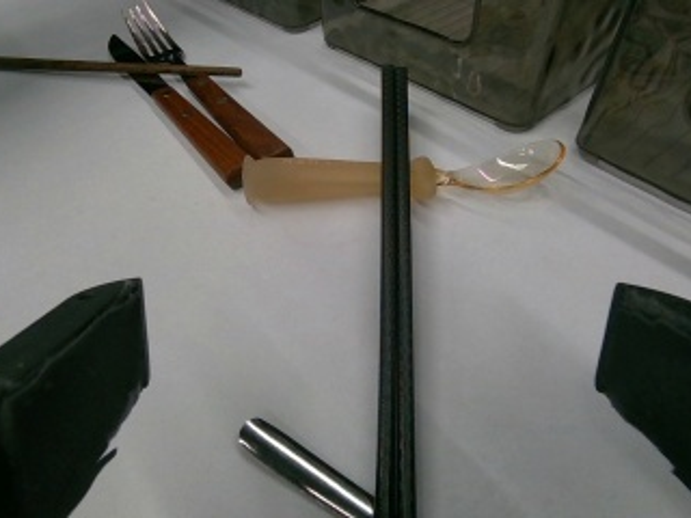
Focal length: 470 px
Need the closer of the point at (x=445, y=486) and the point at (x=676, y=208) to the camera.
the point at (x=445, y=486)
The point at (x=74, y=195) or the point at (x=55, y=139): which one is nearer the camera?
the point at (x=74, y=195)
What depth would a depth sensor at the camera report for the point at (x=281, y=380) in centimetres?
about 14.7 cm
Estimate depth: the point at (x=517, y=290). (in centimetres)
about 16.5 cm
